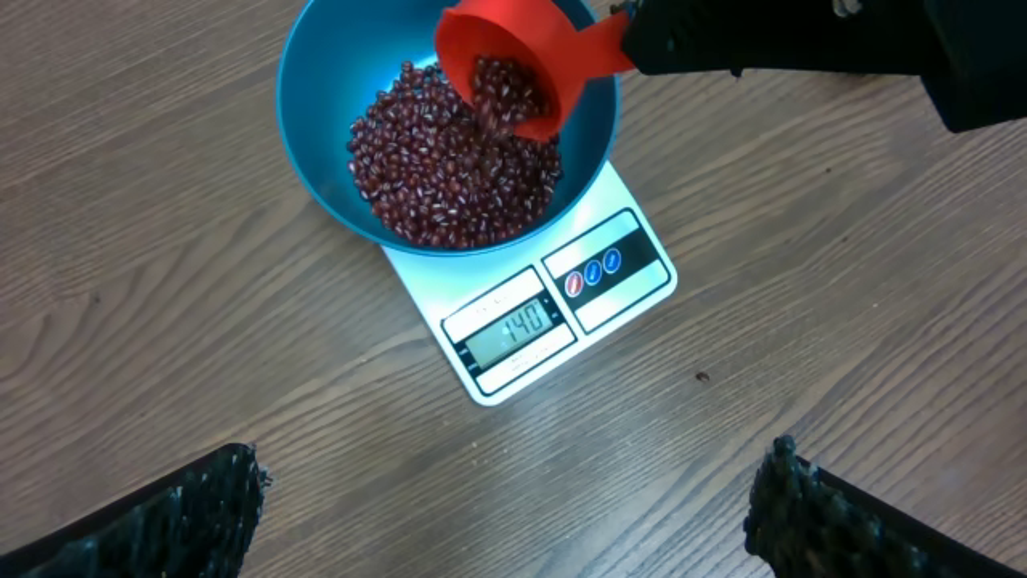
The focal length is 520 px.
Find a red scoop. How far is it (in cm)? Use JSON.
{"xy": [560, 56], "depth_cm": 19.4}
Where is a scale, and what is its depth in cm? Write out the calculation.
Position in the image: (554, 313)
Endpoints: (432, 331), (641, 211)
Size in pixels = √((641 − 432)² + (331 − 211)²) = 241 px
Actual size ≈ 15.2 cm
Depth = focal length × actual size ÷ size in pixels = 520 × 15.2 ÷ 241 = 32.8 cm
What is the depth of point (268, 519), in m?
0.31
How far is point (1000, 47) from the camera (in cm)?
8.7
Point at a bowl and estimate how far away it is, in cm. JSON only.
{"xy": [323, 81], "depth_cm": 27.9}
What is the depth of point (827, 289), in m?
0.35
